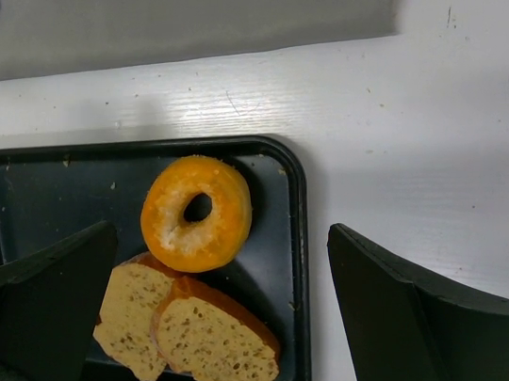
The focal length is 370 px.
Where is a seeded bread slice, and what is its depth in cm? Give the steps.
Position in the image: (208, 337)
Edges: (157, 309), (277, 374)
Size in the image = √((277 - 157)² + (374 - 309)²) = 136 px
True size ≈ 11.1 cm
Depth = focal length × true size / size in the image = 370 × 11.1 / 136 = 30.2 cm
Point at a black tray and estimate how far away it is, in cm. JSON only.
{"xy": [25, 198], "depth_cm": 37.0}
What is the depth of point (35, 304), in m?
0.093
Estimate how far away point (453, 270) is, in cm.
26.5
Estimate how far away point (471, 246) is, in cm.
25.9
